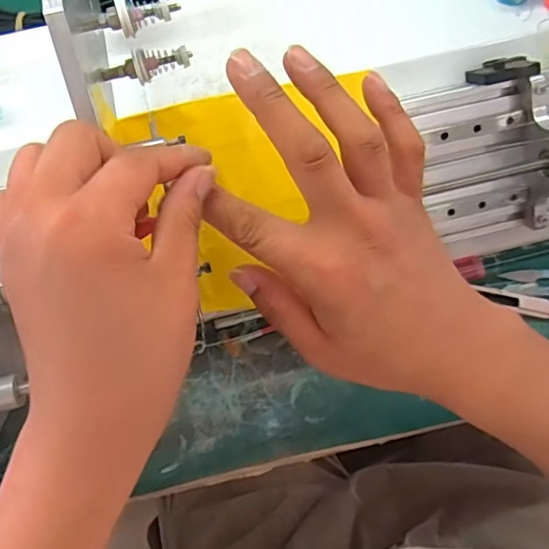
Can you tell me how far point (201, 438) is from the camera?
17.03 inches

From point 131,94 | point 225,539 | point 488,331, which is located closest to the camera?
point 488,331

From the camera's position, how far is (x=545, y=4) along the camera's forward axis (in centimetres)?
40.0

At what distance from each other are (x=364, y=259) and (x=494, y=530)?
38.5cm

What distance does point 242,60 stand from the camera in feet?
0.842

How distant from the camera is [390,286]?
28.2cm

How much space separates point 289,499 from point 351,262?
35.8 centimetres

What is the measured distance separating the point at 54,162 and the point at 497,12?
0.352m

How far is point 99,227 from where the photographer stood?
0.713ft

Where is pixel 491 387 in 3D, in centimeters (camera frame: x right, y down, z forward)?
(11.3, 5.7, 30.1)

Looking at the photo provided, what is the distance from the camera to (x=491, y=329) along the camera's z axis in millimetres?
310

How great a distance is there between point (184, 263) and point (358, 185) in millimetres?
95

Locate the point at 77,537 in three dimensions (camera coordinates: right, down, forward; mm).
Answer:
(-77, 101, 224)

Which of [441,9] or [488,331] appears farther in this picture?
[441,9]

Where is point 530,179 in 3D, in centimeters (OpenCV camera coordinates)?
(19.1, -7.3, 41.7)

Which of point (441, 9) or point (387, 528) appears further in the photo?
point (387, 528)

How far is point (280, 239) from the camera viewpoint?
0.278 meters

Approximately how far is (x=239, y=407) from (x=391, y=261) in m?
0.207

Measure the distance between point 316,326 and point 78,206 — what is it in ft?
0.462

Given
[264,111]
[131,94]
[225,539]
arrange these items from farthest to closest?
1. [225,539]
2. [131,94]
3. [264,111]

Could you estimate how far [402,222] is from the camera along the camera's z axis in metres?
0.289

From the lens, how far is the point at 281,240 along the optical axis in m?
0.277

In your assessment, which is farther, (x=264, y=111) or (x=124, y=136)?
(x=124, y=136)
